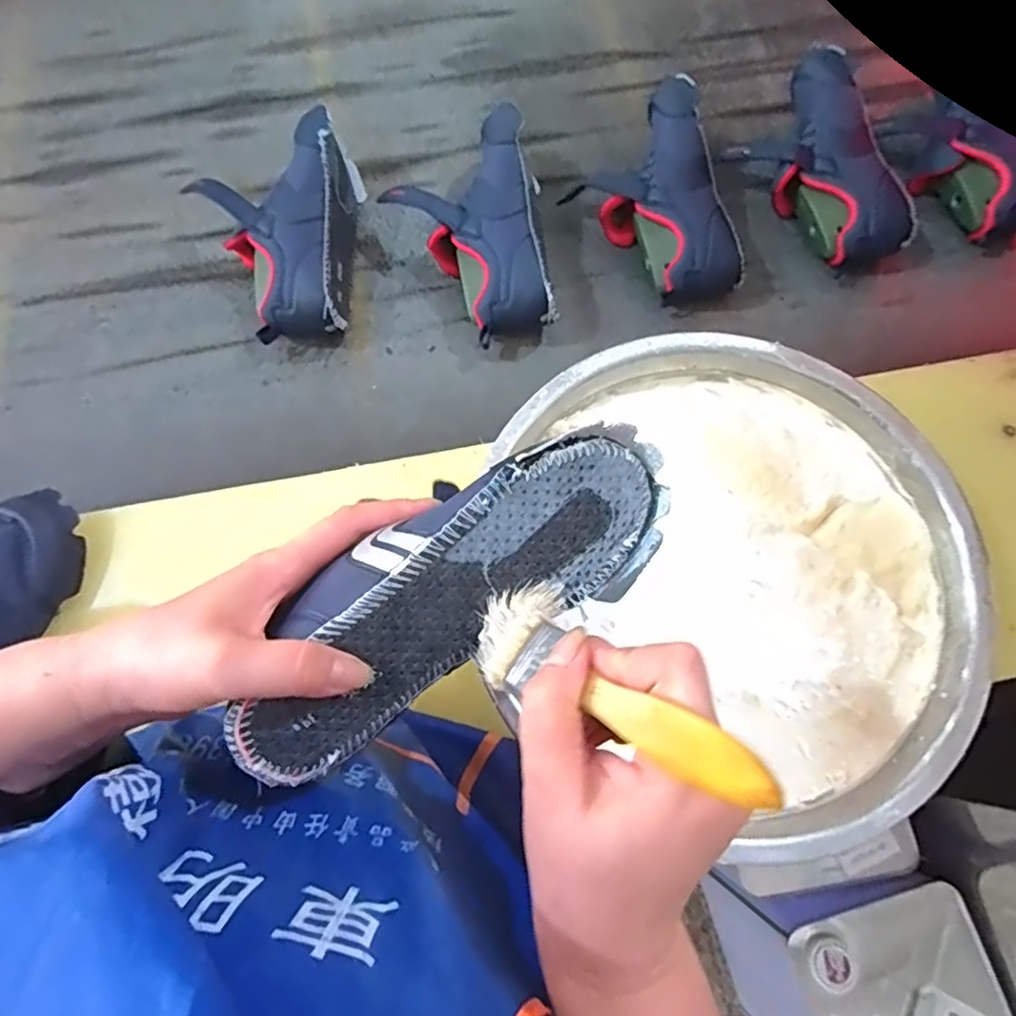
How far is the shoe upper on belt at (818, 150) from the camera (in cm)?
63.1
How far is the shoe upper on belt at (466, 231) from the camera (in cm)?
59.5
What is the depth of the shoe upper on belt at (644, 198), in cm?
61.0
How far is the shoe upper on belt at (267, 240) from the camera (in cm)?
58.8
